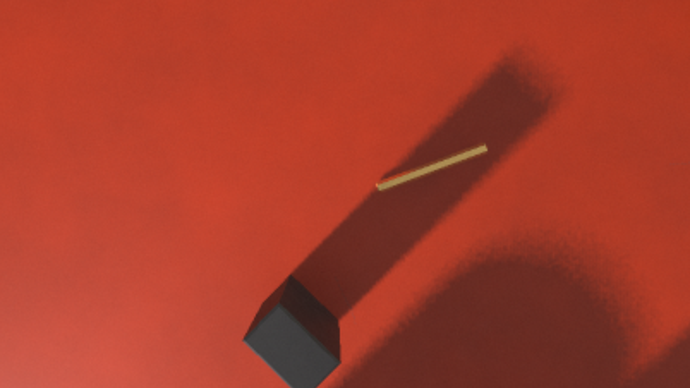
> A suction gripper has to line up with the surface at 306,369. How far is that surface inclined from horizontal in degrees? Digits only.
0
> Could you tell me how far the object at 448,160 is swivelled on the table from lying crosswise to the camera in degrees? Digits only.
21
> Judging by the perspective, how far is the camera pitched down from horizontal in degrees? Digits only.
88
